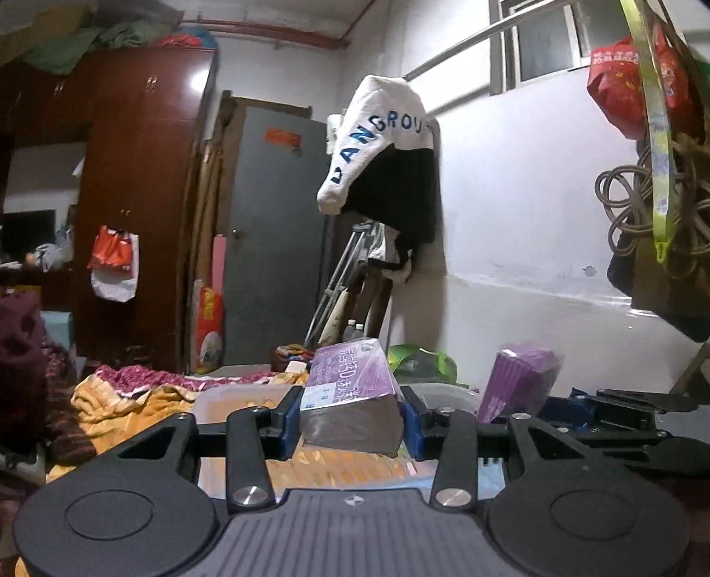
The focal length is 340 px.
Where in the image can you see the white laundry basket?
(231, 404)

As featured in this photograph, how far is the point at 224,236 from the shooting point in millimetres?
2432

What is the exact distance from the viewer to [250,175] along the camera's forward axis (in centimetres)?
240.4

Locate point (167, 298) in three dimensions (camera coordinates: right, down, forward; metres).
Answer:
(-1.220, 0.044, 1.999)

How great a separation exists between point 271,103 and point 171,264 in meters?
1.553

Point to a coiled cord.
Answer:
(637,205)

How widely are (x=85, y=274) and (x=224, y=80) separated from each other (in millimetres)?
1899

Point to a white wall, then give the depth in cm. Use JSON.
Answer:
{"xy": [535, 229], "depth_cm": 88.2}

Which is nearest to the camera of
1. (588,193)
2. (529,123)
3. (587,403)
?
(587,403)

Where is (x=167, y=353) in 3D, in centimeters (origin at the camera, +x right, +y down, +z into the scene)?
(-125.7, 41.2, 202.3)

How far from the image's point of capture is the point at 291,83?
2.571m

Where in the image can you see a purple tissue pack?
(351, 395)

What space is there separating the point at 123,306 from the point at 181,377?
47.78 inches

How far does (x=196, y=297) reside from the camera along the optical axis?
223.8 cm

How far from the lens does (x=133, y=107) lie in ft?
5.593

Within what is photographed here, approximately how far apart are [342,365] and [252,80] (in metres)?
3.067

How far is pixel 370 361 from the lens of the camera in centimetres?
15.5

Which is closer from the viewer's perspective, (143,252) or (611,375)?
(611,375)

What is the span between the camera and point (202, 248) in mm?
2343

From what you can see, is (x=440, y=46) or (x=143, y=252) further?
(x=143, y=252)

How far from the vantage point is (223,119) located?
2.422 meters
